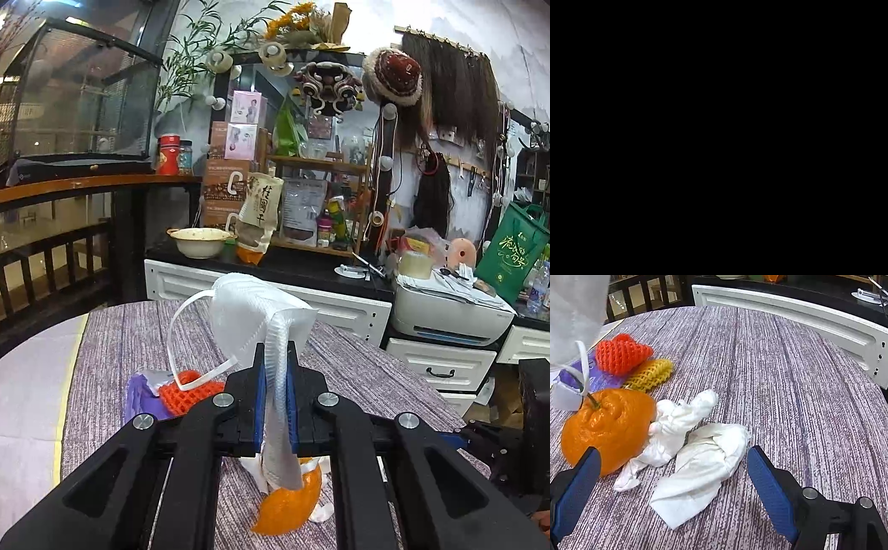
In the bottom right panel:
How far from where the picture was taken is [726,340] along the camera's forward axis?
0.364 metres

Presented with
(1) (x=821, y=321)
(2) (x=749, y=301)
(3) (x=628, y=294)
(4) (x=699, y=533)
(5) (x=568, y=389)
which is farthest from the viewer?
(3) (x=628, y=294)

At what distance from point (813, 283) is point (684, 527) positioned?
0.664m

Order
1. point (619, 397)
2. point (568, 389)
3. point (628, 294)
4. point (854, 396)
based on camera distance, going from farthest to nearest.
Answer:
point (628, 294), point (854, 396), point (568, 389), point (619, 397)

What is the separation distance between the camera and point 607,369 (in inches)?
9.55

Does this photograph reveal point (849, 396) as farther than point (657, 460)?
Yes

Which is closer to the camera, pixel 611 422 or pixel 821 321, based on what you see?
pixel 611 422

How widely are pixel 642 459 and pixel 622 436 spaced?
0.030 meters

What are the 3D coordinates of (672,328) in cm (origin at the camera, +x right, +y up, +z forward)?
(-9.5, 17.7, 43.1)

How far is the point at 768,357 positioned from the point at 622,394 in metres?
0.219

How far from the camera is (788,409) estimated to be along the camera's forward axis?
23.2 cm

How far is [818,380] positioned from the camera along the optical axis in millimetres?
263

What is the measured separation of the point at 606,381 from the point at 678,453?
0.468 ft

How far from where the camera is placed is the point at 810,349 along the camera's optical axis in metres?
0.320

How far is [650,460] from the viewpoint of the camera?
0.184 m

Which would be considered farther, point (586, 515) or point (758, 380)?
point (758, 380)

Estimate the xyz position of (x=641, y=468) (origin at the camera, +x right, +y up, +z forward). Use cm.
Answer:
(-6.8, -5.3, 18.7)

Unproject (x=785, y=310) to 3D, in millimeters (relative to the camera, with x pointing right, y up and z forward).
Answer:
(197, 274, 545)

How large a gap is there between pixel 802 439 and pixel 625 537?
178 millimetres

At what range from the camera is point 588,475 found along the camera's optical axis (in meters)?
0.089

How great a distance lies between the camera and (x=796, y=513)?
7.3 centimetres

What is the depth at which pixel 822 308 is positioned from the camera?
0.460m

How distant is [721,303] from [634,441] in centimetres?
68.7
